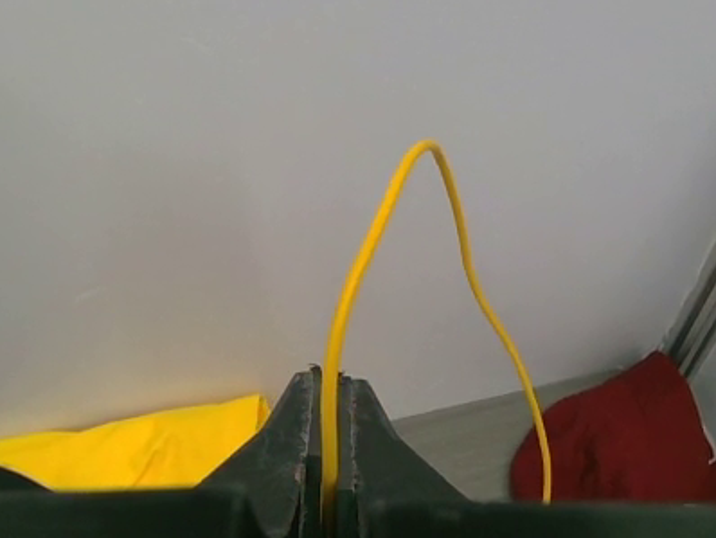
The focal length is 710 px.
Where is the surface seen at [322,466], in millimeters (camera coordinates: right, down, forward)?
(-5, 27, 93)

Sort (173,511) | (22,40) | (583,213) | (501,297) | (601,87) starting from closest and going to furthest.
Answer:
(173,511) → (22,40) → (601,87) → (583,213) → (501,297)

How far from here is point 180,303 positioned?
0.471m

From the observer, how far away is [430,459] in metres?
0.611

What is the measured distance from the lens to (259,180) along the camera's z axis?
1.407 ft

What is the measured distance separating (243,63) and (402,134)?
109mm

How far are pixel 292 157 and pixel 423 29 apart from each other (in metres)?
0.104

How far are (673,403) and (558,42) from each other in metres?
0.346

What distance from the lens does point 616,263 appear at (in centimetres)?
58.7

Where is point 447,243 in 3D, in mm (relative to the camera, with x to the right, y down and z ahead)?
(64, -18, 512)

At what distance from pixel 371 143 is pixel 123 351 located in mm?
222

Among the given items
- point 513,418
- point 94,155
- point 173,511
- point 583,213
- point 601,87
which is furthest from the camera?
point 513,418

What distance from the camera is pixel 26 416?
0.497 meters

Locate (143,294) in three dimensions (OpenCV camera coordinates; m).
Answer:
(-0.140, 0.017, 0.457)

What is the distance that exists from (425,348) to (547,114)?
0.217 metres

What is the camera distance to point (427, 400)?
63.8 centimetres

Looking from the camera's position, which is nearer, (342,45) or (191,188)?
(342,45)

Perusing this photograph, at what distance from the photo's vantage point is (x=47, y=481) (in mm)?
482

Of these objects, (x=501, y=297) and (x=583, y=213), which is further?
(x=501, y=297)

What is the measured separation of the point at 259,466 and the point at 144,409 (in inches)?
18.47

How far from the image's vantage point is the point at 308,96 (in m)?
0.402

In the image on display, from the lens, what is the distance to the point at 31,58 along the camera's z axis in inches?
13.53

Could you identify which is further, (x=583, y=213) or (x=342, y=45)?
(x=583, y=213)
